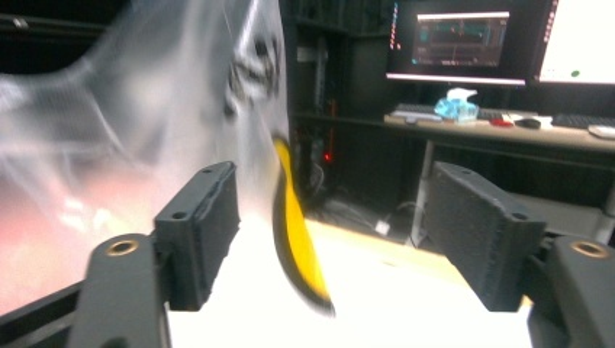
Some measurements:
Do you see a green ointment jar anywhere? no
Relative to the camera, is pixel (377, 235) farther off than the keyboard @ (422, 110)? yes
